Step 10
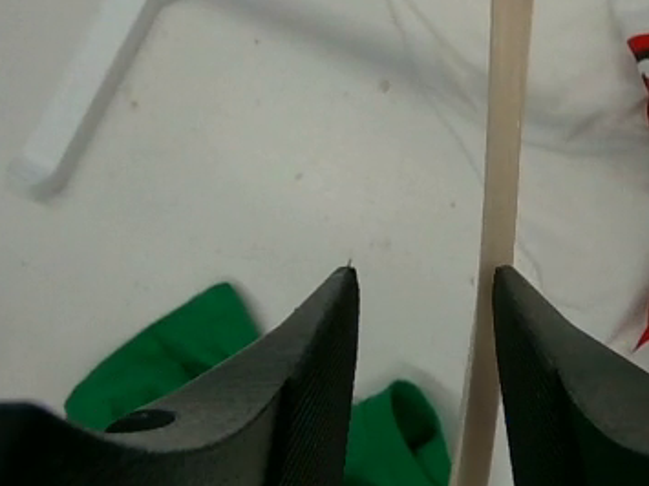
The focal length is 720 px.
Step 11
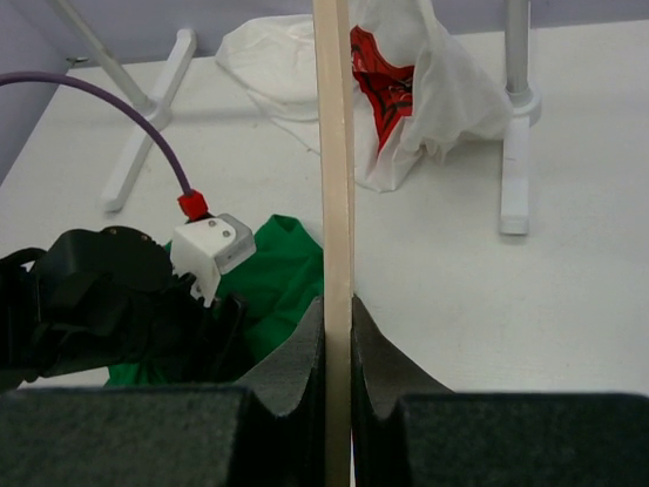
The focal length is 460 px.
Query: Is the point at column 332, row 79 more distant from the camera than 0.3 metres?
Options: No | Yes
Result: No
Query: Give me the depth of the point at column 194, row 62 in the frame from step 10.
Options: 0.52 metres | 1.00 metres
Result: 0.52 metres
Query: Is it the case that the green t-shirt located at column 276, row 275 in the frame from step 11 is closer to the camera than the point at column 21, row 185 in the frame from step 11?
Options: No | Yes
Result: Yes
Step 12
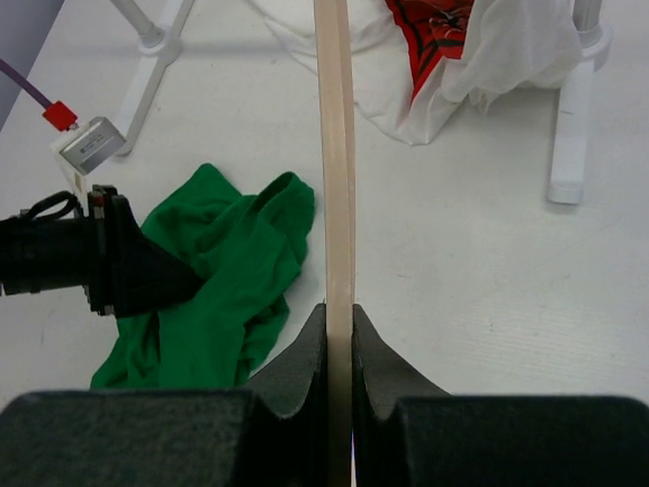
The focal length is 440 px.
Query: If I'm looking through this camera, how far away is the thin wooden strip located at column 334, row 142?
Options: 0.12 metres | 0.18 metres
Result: 0.12 metres
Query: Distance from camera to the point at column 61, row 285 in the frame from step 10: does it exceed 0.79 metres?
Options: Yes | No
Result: No
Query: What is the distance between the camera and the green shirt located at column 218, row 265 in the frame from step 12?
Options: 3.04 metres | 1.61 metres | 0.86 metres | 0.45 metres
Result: 0.45 metres
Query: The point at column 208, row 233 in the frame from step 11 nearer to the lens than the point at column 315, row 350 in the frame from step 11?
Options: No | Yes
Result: No
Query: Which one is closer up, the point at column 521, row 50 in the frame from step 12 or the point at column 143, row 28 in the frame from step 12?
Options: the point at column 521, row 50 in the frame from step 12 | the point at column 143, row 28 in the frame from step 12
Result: the point at column 521, row 50 in the frame from step 12
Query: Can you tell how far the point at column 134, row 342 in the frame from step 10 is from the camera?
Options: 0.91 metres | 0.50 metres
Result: 0.50 metres
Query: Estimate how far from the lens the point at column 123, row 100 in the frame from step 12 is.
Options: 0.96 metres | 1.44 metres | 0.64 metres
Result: 0.64 metres
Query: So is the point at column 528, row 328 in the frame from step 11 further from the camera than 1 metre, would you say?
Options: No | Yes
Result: No
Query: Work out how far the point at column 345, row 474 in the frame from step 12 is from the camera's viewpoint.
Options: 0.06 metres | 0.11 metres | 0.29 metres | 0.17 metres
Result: 0.11 metres
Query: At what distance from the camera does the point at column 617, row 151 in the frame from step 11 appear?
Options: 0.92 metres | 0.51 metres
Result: 0.51 metres
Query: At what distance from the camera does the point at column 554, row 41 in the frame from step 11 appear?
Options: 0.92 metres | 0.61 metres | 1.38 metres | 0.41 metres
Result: 0.61 metres
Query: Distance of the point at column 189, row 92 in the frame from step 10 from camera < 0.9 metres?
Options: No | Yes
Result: Yes
